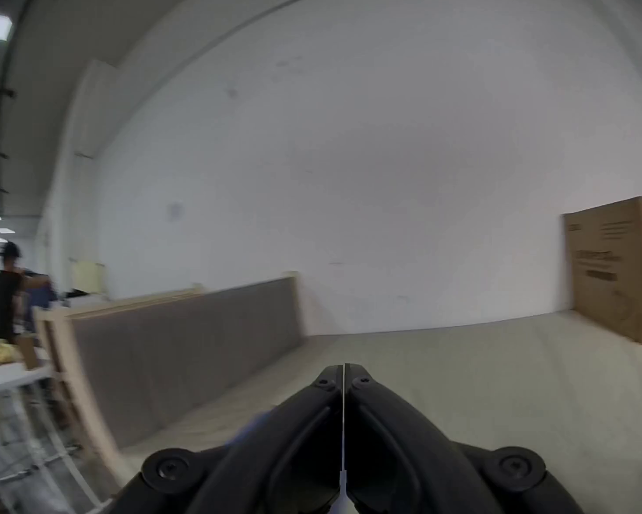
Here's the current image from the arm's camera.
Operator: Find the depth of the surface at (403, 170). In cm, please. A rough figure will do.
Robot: ~120 centimeters
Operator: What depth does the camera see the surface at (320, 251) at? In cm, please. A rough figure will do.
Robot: ~139 centimeters
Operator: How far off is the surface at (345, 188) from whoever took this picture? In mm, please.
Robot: ~1325 millimeters
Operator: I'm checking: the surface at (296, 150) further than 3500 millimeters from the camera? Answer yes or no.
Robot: no
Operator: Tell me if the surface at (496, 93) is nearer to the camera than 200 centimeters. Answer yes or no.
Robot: yes
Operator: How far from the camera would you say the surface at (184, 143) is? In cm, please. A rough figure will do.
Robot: ~183 centimeters
